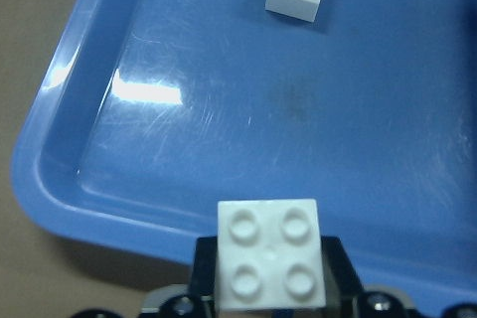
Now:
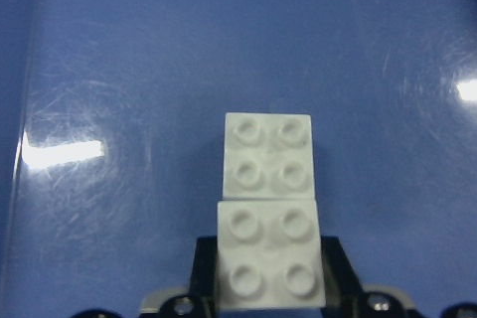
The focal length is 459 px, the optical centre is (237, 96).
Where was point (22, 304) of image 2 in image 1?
[144, 24]
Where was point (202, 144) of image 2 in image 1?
out of view
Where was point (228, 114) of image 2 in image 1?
out of view
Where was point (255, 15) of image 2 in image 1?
out of view
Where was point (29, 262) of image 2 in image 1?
[151, 7]
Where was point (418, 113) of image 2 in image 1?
out of view
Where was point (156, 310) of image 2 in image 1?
on the gripper
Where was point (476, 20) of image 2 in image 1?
out of view
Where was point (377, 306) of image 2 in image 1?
on the gripper
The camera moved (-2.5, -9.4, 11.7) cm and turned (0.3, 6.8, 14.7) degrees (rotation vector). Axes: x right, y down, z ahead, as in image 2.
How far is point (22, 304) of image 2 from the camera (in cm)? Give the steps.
Same point in image 1: (144, 24)
Lens distortion: small
Corrected for the turn = (144, 24) rotated by (-0.3, -6.8, -14.7) degrees = (71, 58)
Shift in y = 58 − 304 = -246 px
Pixels from centre = 58 − 96 = -38 px
Depth = (focal length × move down − pixels from centre × move ahead) / shift = (459 × (-9.4) − (-38) × 11.7) / (-246) = (-4314.6 − (-444.6)) / (-246) = -3870 / (-246) = 15.7 cm
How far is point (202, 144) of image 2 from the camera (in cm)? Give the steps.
Same point in image 1: out of view, so can't triangulate
Estimated depth ≈ 18.5 cm
